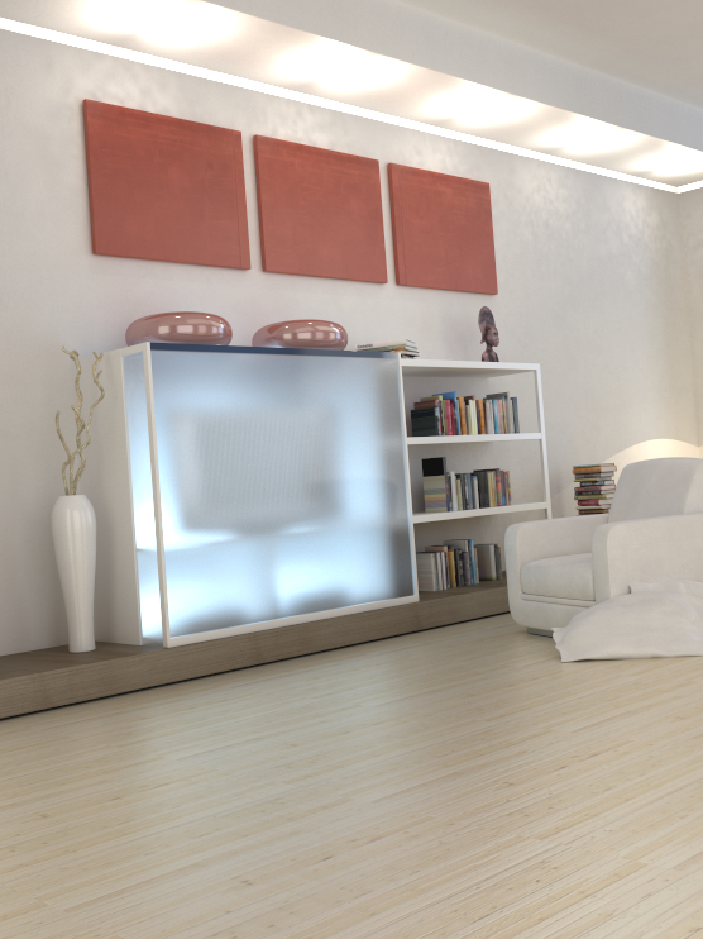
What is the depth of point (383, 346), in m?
6.837
